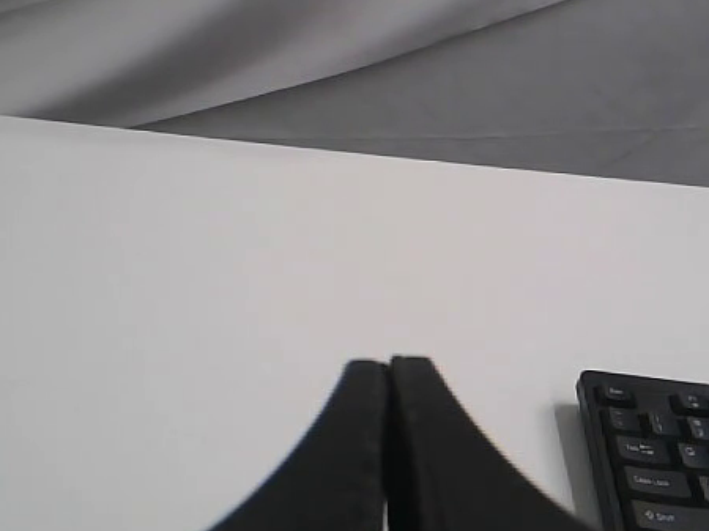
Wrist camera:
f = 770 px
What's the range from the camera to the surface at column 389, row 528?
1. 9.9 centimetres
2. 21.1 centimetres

1

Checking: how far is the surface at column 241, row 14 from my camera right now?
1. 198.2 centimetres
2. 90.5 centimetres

2

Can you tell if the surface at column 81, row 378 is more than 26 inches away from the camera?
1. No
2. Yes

1

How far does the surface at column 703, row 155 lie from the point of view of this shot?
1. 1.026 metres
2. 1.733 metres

1

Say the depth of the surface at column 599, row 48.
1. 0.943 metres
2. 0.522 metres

1

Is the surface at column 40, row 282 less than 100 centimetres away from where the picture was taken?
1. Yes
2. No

1

